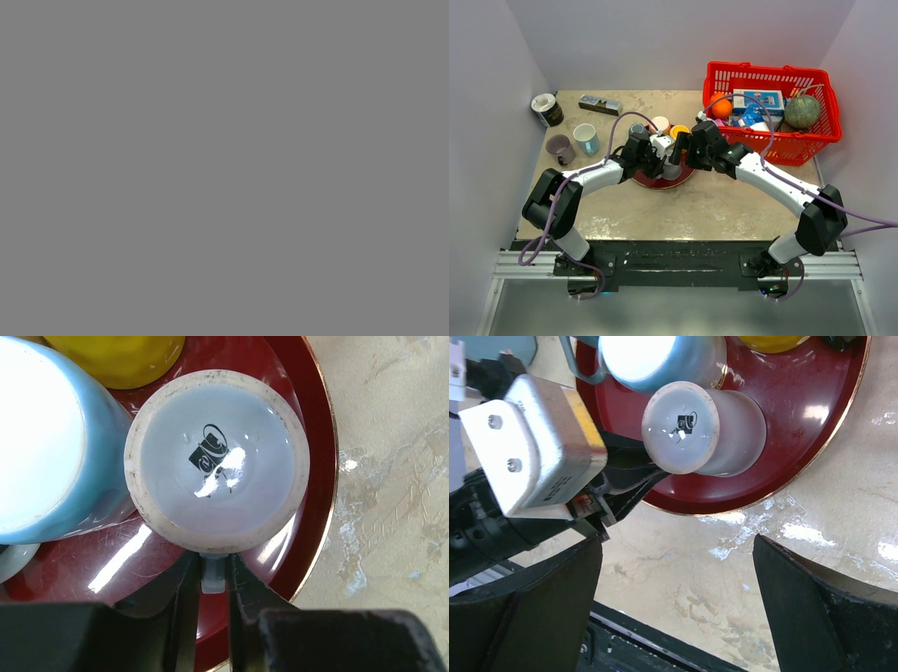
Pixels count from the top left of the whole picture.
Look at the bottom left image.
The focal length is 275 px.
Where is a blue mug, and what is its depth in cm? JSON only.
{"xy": [49, 441], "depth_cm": 9.7}
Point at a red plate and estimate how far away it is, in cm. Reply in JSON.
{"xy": [301, 378], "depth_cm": 18.5}
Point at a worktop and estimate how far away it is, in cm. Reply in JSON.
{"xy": [393, 490], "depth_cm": 20.7}
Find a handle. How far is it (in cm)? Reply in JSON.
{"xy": [213, 578], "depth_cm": 12.4}
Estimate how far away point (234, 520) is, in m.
0.10
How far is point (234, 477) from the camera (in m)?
0.10
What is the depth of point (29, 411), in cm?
9.6
